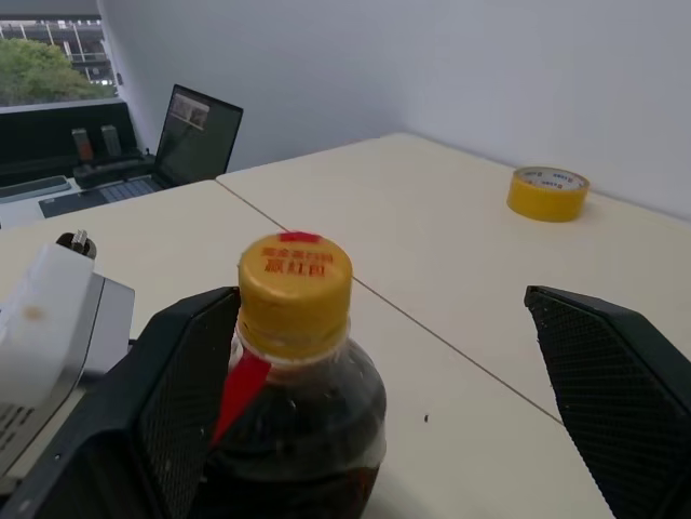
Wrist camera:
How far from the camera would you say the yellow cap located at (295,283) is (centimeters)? About 9.3 centimetres.
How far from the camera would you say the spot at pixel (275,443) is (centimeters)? About 10.8 centimetres.
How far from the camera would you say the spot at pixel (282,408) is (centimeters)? About 10.7 centimetres.
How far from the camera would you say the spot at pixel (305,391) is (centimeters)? About 10.8 centimetres.
